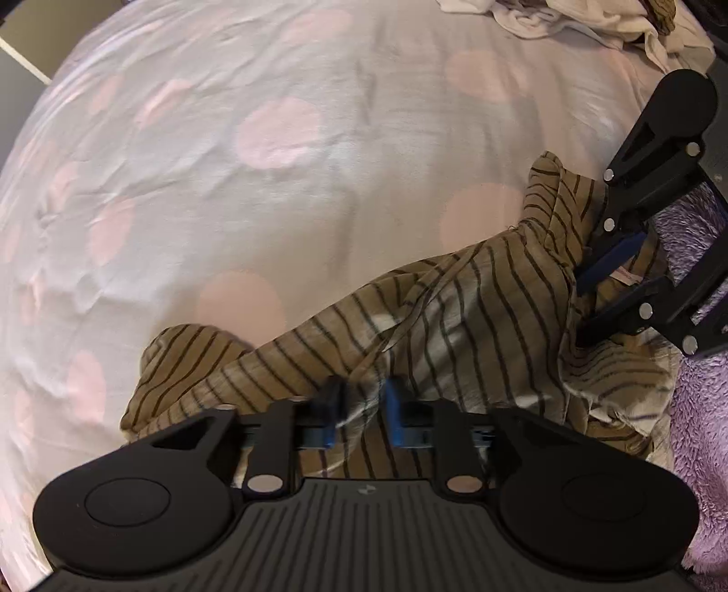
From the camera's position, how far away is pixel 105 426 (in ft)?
0.66

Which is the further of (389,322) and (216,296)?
(216,296)

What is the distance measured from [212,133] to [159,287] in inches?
5.31

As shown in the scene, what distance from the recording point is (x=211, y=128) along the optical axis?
0.784 feet

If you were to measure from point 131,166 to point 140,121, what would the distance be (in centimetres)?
6.7

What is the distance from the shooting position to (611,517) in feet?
0.13

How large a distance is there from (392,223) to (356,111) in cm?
9.7

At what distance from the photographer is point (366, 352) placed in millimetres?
149

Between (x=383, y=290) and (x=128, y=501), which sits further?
(x=383, y=290)

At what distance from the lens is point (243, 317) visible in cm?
19.9

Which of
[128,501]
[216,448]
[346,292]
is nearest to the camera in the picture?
[128,501]

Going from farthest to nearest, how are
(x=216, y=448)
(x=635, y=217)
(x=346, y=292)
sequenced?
(x=346, y=292), (x=635, y=217), (x=216, y=448)

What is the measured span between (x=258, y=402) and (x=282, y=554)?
0.377ft

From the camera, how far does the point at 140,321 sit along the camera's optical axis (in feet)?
0.70

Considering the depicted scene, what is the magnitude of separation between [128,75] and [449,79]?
0.44 metres

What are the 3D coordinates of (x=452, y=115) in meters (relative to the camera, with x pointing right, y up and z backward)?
(0.061, 0.132, -0.209)

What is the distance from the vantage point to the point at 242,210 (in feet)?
0.71

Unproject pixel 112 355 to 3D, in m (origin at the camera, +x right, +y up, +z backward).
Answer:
(-0.205, -0.043, -0.211)

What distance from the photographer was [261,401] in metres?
0.15

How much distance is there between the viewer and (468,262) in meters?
0.15

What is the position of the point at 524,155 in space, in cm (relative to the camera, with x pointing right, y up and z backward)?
(10.7, 10.0, -19.7)

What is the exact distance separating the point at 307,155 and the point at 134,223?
16.2 cm
